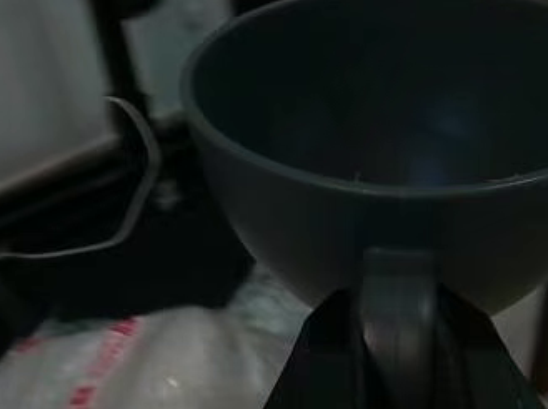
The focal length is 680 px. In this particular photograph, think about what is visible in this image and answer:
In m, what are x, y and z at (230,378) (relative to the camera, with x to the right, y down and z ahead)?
(-0.047, 0.190, 0.736)

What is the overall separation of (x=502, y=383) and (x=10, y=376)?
870 mm

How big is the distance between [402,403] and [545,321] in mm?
873

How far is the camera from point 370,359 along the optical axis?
3.50 inches

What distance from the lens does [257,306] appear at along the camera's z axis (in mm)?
1032

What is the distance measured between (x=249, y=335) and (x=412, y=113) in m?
0.642

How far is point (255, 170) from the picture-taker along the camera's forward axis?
0.104 m

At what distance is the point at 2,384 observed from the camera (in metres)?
0.841

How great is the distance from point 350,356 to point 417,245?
2.7cm

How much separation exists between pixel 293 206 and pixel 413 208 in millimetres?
19

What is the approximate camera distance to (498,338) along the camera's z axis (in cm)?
8.5

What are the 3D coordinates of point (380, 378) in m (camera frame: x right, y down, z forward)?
(0.014, 0.023, 0.089)

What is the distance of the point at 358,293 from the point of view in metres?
0.094

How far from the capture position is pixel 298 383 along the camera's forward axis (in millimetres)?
79

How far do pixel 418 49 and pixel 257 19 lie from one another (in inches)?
1.68

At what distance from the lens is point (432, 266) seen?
9.8cm

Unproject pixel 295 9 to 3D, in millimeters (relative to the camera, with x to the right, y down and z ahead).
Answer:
(5, -47, 163)

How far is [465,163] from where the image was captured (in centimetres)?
17.5
